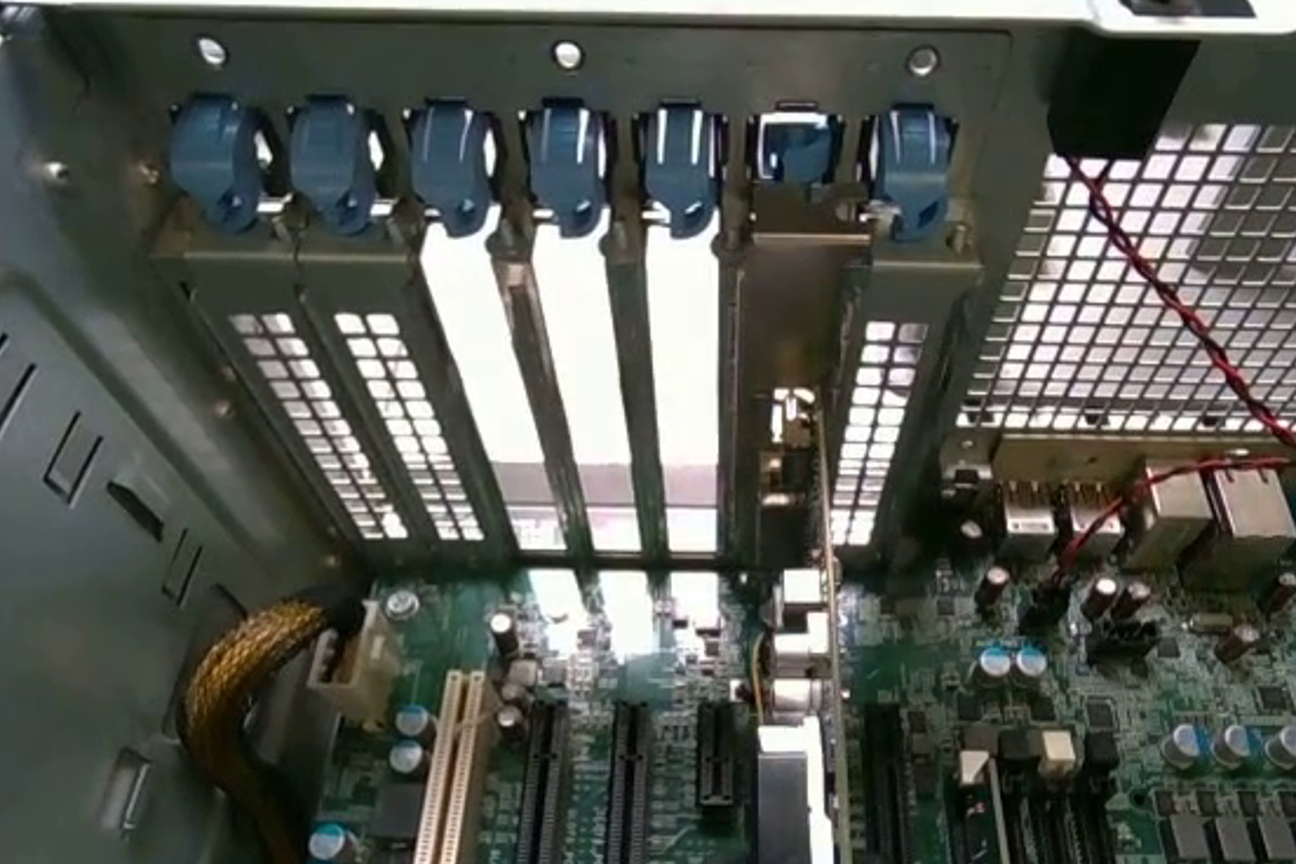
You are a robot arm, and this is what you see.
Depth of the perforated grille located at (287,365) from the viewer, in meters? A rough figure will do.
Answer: Its depth is about 0.19m.
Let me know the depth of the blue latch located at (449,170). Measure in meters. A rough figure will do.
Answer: Depth: 0.16m.
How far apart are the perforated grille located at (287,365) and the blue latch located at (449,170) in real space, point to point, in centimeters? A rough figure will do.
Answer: Approximately 6cm.
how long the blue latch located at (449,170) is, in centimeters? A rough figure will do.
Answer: 2cm end to end.
